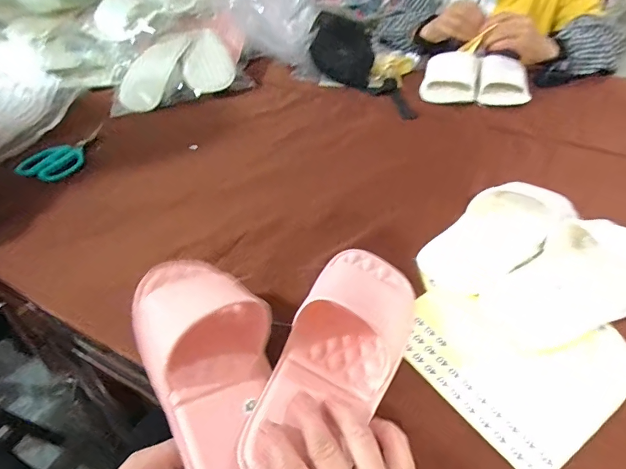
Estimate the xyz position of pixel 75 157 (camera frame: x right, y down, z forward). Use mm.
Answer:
(-362, -118, 613)

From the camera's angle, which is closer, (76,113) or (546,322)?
(546,322)

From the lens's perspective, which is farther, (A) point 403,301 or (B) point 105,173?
(B) point 105,173

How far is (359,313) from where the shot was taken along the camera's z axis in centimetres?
36.9

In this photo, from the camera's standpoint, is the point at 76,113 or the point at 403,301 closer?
the point at 403,301

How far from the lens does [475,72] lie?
30.67 inches

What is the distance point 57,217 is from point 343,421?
0.598 m

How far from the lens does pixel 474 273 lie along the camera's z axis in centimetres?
42.2

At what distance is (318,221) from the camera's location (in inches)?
19.89

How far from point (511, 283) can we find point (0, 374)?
1.555 m

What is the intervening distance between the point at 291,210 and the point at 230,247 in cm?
9.7

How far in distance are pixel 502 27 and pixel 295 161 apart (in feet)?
1.638

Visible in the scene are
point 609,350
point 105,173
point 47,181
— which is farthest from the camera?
point 105,173

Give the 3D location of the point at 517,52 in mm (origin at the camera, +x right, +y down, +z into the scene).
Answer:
(394, -351, 776)

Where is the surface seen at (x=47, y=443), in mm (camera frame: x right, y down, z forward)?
(-728, 574, 1104)

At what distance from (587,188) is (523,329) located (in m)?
0.320

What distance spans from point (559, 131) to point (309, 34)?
498mm

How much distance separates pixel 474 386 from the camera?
33.4 cm

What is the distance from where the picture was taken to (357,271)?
0.400 meters

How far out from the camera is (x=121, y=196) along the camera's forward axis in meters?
0.712

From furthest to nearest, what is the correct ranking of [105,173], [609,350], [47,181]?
[105,173] → [47,181] → [609,350]

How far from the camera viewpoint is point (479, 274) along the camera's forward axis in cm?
42.2

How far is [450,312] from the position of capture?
1.281ft
